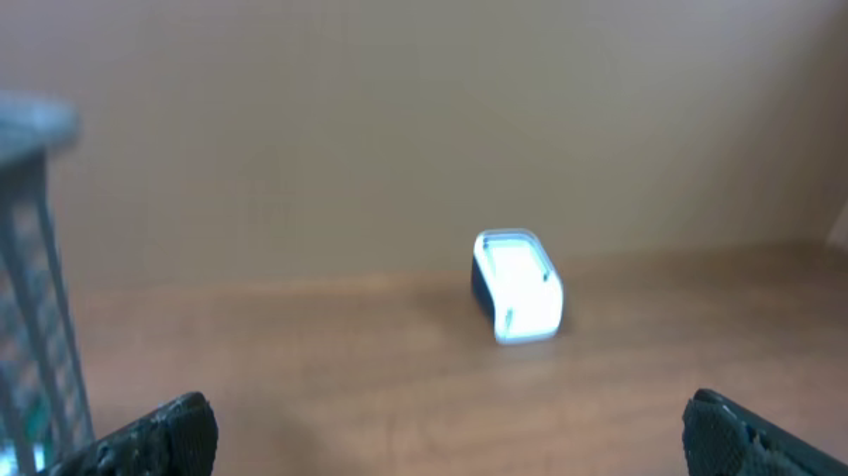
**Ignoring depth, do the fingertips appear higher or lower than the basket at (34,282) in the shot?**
In the shot, the fingertips appear lower than the basket at (34,282).

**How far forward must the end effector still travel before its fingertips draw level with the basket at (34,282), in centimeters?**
14.2cm more.

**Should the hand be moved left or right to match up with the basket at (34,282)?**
I'm going with left.

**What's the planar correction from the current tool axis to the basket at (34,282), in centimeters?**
It's 22.7cm left and 4.9cm down.

